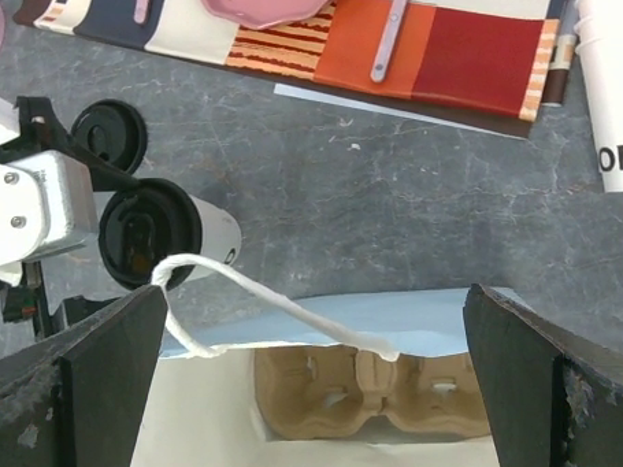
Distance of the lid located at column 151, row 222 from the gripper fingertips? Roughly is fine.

Roughly 28cm.

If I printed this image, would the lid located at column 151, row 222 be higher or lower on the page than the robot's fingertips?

Higher.

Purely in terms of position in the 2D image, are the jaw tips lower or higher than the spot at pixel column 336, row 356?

Higher.

